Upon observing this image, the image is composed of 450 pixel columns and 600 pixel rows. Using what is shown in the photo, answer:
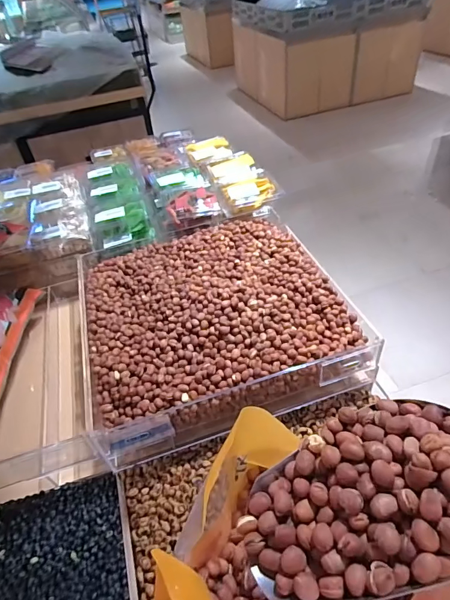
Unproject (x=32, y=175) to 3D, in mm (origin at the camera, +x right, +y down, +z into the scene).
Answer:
(-596, -384, 1195)

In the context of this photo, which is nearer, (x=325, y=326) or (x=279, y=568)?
(x=279, y=568)

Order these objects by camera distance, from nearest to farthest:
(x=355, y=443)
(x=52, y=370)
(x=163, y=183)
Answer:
(x=355, y=443) → (x=52, y=370) → (x=163, y=183)

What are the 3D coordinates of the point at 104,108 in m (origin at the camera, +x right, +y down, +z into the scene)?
(-0.766, -1.223, 2.467)

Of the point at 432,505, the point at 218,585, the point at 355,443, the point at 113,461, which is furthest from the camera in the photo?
the point at 113,461

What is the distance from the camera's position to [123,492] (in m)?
0.51

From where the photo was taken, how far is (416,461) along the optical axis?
0.669 feet

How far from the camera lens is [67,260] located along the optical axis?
0.81 m

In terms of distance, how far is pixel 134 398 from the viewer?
1.690 ft

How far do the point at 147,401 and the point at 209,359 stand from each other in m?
0.10

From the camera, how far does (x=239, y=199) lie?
78.7 centimetres

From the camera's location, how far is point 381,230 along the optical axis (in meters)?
2.49

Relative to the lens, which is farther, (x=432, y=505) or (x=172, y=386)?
(x=172, y=386)

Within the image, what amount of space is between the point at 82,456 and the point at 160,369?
0.553ft

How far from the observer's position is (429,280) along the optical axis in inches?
83.27

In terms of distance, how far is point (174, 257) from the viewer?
722 millimetres

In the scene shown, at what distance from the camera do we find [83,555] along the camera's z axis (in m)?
0.46

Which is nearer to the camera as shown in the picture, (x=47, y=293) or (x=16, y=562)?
(x=16, y=562)

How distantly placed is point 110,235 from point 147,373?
35.4cm

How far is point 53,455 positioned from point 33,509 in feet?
0.22

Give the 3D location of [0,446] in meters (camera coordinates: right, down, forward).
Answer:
(-0.362, 0.237, 0.623)

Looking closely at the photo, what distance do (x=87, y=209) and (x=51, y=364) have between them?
326 millimetres

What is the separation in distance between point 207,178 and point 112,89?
6.366 feet
